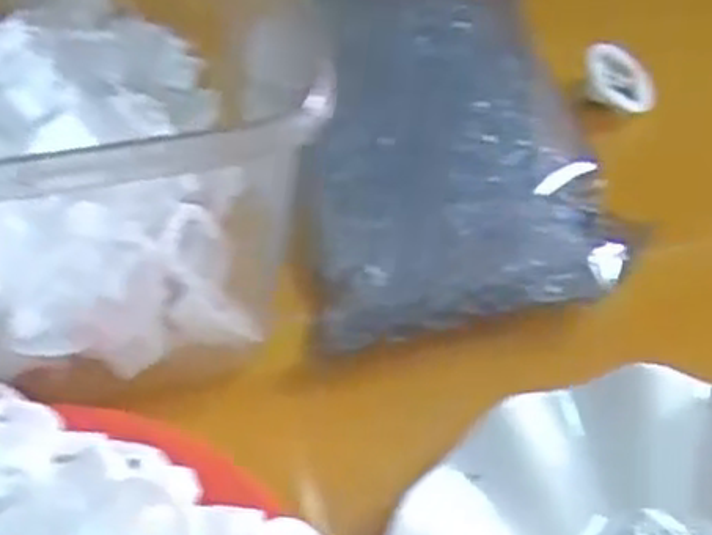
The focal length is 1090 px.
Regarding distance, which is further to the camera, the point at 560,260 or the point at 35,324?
the point at 560,260

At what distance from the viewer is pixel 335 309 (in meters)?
0.382

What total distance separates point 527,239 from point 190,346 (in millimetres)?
122

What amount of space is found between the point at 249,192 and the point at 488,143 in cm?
9.2

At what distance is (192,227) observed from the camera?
0.387 meters

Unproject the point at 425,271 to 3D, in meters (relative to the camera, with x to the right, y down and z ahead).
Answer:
(0.025, 0.001, 0.384)

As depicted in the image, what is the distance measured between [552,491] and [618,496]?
2.3 cm

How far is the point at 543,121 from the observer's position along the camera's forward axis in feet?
1.404

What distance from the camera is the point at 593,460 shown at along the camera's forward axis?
0.349m

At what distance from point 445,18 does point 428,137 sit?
0.234 ft

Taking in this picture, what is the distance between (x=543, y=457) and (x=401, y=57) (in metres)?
0.174

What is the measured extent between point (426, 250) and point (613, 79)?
12.3 centimetres

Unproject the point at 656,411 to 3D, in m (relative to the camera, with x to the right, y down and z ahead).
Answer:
(0.098, 0.047, 0.351)

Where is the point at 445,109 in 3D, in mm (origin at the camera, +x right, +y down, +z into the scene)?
(35, -61, 420)

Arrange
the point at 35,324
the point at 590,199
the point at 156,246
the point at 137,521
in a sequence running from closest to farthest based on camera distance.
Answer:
1. the point at 137,521
2. the point at 35,324
3. the point at 156,246
4. the point at 590,199

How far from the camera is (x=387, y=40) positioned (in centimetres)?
43.8

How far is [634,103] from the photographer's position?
446 mm

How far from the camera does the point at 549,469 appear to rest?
0.346m

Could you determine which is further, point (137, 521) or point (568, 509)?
point (568, 509)

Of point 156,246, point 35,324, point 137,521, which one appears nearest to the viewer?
point 137,521

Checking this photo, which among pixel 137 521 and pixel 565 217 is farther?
pixel 565 217

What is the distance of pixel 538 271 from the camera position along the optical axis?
38.3 centimetres

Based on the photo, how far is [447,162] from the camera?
15.58 inches
